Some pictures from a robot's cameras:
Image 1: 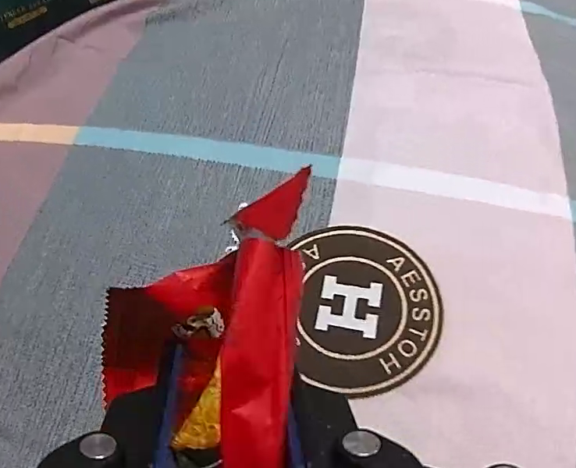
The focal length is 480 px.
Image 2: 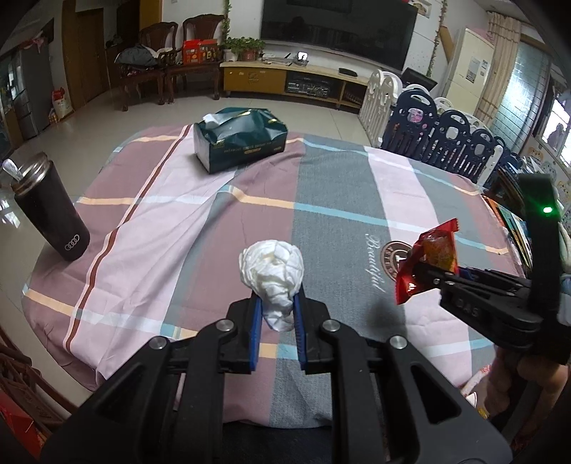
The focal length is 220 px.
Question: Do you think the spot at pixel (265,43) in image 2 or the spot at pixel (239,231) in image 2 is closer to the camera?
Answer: I'd say the spot at pixel (239,231) in image 2.

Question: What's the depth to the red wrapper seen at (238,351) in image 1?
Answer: 8.5 cm from the camera.

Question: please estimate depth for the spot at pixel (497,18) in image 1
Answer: That's 32.3 cm.

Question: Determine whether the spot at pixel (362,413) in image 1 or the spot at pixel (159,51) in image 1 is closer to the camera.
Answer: The spot at pixel (362,413) in image 1.

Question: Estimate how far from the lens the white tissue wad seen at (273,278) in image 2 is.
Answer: Somewhere near 10.5 cm.

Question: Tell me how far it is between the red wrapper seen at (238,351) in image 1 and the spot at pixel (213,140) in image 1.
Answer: Approximately 19.2 cm.

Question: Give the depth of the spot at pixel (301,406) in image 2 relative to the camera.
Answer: 15.8 cm or so.

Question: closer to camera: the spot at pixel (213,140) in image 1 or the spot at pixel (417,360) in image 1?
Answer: The spot at pixel (417,360) in image 1 is nearer the lens.

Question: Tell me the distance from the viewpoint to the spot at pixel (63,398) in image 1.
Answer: It's 18.5 cm away.

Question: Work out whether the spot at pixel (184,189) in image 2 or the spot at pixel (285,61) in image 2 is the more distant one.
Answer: The spot at pixel (285,61) in image 2.

